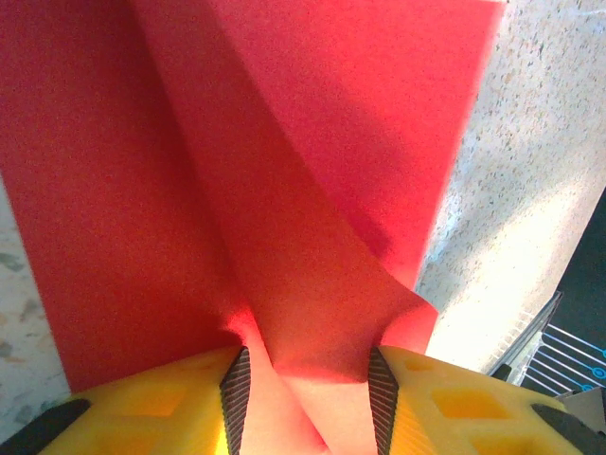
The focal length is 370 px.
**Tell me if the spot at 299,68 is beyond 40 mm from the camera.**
Yes.

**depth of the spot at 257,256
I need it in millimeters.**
80 mm.

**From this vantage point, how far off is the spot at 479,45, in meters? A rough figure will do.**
0.11 m.

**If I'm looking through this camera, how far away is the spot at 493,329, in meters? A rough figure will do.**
0.31 m.

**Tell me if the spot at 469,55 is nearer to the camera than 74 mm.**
No.

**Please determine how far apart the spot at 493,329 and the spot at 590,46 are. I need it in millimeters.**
218 mm.

